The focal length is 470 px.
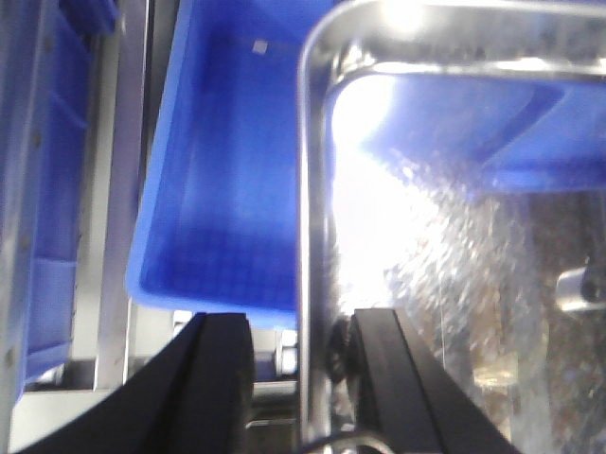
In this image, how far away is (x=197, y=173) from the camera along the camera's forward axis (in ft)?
2.21

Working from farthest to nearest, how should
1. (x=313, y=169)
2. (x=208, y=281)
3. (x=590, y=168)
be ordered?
(x=208, y=281) → (x=590, y=168) → (x=313, y=169)

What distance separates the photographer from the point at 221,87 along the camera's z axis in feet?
2.33

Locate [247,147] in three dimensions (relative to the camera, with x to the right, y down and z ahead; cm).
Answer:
(-6.4, -8.8, 68.9)

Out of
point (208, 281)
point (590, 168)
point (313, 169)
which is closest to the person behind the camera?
point (313, 169)

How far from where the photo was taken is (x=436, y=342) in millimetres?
154

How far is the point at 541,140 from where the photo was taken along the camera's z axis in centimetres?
17.5

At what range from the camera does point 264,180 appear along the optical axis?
675 millimetres

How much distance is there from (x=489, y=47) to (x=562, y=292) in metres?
0.09

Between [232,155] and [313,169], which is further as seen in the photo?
[232,155]

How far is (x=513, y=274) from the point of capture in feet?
0.53

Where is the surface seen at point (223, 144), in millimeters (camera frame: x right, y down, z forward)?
(-99, -91, 685)

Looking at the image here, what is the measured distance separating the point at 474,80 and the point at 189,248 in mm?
506

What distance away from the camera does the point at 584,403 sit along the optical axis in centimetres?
16.3

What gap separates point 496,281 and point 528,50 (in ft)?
0.26

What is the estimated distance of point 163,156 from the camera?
1.657 ft

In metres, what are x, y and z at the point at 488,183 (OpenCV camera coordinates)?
(0.071, -0.008, 0.170)

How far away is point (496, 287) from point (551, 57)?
3.19 inches

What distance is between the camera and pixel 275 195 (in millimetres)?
667

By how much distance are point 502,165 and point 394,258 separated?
0.06m

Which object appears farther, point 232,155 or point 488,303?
point 232,155

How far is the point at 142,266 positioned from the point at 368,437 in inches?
16.03
